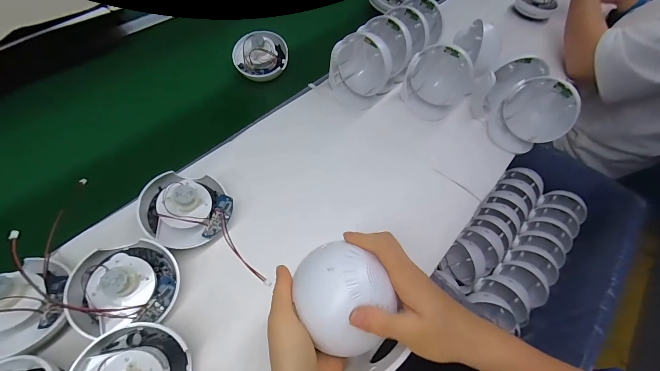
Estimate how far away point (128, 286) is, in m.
0.296
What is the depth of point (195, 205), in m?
0.356
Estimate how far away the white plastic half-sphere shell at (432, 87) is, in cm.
54.9
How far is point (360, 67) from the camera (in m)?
0.530
